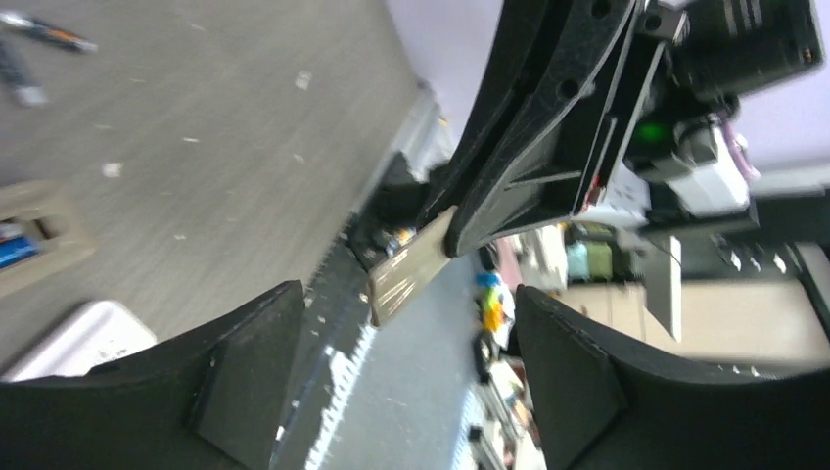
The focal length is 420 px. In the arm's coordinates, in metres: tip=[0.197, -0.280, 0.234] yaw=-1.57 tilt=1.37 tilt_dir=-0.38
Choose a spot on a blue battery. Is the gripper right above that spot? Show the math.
Blue battery: at (19, 249)
Spot straight below the gripper: (405, 288)
Gap right in the picture ~ -0.042 m
Gap up in the picture ~ 0.028 m
Picture right, in the arm's axes = (cos(yaw), sin(yaw)) = (cos(-1.57), sin(-1.57)) = (0.001, -1.000)
Picture up, in the arm's axes = (-sin(yaw), cos(yaw)) = (1.000, 0.001)
Move = gap right * picture right + gap up * picture up = -0.042 * (0.001, -1.000) + 0.028 * (1.000, 0.001) = (0.028, 0.042) m
Goal = tip + move = (0.197, -0.280) + (0.028, 0.042) = (0.225, -0.238) m
Distance to move = sqrt(0.028**2 + 0.042**2) = 0.050 m
Lined up (within 0.02 m)? 0.050 >= 0.02, so no
